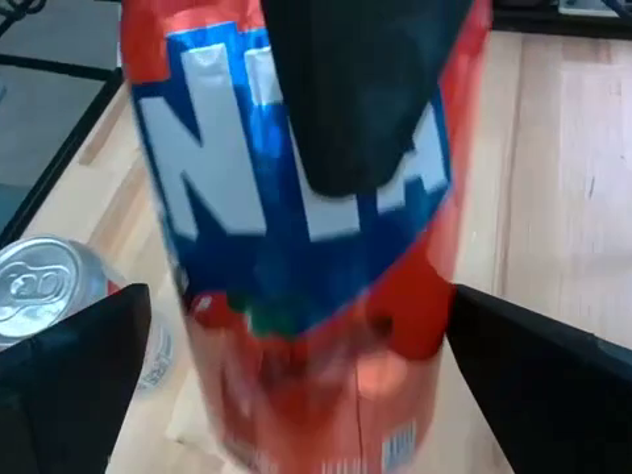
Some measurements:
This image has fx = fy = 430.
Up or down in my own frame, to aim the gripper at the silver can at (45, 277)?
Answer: Down.
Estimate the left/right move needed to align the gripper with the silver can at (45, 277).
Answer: Left: 112 mm.
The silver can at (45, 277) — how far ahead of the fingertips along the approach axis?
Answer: 80 mm.
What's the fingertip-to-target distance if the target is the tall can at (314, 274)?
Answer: 48 mm.
